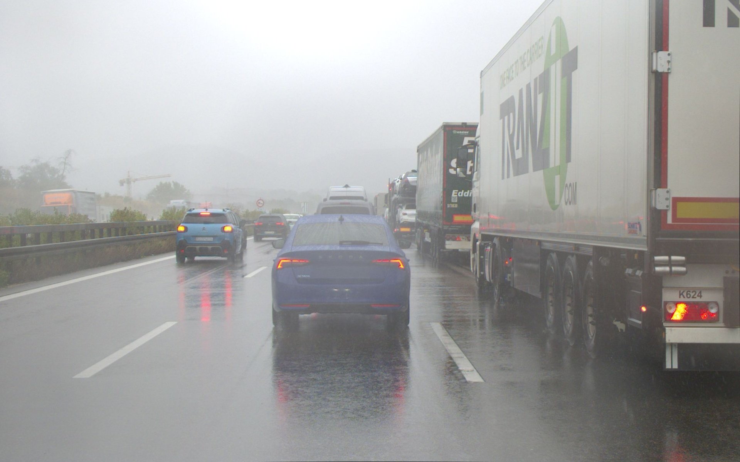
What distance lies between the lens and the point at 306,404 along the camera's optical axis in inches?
621

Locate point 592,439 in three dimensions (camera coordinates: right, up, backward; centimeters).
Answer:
(172, -161, -1006)

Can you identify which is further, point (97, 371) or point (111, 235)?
point (111, 235)

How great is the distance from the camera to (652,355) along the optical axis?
9.98 metres

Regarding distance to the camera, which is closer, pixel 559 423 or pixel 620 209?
pixel 559 423

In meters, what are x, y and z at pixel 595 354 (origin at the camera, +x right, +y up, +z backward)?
(1.74, -0.97, -10.05)

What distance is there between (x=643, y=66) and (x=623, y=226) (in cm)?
123

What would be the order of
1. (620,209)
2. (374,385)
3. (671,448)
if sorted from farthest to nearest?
(374,385), (620,209), (671,448)

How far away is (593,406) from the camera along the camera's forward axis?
10077 millimetres

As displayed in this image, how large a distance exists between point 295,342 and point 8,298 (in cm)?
848

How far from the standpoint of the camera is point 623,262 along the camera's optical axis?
33.0 feet

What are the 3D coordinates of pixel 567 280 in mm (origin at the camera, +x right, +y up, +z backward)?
(1532, -413, -10135)

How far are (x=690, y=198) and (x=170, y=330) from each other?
828cm

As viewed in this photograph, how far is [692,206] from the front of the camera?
9.98 metres

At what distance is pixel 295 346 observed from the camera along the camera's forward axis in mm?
15715

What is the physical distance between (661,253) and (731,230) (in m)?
0.55

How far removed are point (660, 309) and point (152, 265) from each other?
28153mm

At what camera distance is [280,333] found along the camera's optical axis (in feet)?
51.8

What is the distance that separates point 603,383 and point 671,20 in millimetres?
2775

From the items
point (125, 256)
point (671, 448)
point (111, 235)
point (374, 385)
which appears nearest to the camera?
point (671, 448)

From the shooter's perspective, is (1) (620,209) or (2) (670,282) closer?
(2) (670,282)

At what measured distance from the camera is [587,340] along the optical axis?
10038mm

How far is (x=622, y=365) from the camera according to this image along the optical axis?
10.1m
